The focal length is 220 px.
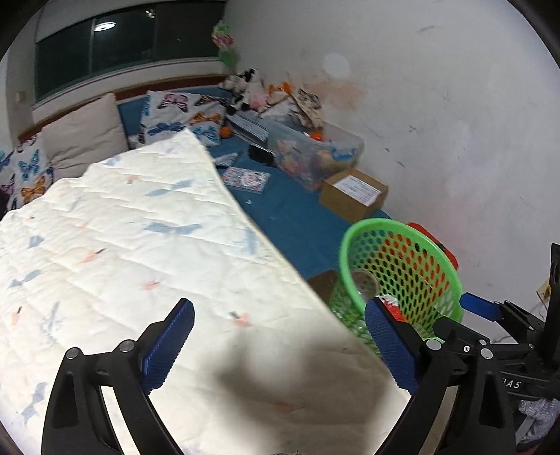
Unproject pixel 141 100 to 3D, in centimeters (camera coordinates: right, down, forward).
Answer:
(-92.5, -87.4, 108.5)

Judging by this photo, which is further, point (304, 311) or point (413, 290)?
point (413, 290)

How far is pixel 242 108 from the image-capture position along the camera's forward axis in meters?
1.355

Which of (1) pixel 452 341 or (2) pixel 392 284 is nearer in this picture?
(1) pixel 452 341

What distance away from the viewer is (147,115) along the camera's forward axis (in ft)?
3.639

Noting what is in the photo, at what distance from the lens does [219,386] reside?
0.478 ft

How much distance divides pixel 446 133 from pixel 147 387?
970 millimetres

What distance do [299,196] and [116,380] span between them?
911 mm

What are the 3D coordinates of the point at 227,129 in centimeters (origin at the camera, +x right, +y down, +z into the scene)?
(-35.8, -68.5, 139.9)

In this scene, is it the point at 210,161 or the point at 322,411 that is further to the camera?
the point at 210,161

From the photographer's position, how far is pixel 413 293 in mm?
424

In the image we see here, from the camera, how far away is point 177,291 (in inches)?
8.26

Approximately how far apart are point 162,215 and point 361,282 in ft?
1.228

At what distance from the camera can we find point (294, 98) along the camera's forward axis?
3.477 feet

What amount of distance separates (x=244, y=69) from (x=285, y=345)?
200.4cm

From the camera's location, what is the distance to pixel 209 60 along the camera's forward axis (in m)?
1.668

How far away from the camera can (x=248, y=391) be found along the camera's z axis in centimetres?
14.7

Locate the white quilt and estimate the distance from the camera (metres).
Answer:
[136,253], 0.235 metres
